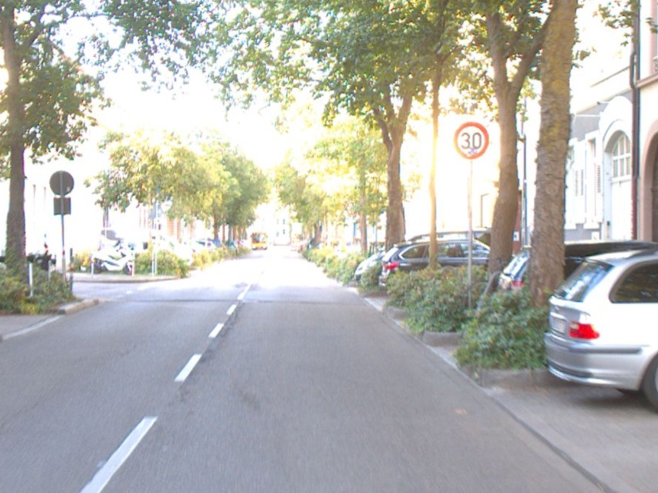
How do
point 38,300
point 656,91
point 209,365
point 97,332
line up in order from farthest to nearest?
point 656,91 → point 38,300 → point 97,332 → point 209,365

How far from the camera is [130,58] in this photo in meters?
30.7

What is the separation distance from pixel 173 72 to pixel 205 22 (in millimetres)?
1491

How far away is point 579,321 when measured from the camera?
11398 millimetres

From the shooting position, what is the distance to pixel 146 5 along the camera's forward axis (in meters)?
27.5

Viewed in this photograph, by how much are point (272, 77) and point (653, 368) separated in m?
29.1

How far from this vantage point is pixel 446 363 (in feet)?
55.4

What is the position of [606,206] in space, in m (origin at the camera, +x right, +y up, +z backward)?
(7.59, 1.05, -34.71)

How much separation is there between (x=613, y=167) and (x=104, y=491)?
28.6 metres

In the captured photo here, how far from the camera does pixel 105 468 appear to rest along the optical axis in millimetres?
8577

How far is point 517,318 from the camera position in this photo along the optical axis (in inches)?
557

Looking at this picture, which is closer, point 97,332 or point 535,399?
point 535,399

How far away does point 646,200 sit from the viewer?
102ft

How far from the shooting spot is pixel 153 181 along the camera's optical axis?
2138 inches

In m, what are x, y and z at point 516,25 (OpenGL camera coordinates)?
(2.98, 3.36, -20.10)

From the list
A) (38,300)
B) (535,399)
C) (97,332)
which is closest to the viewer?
(535,399)

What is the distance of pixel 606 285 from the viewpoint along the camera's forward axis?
447 inches

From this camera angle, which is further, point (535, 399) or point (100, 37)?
point (100, 37)

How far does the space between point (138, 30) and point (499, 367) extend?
718 inches

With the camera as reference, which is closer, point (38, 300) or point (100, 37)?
point (38, 300)

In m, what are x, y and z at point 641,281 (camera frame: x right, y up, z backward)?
(3.11, -0.33, -12.64)

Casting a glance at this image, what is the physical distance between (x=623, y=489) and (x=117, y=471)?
3386 mm

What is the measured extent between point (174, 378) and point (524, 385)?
3.95m
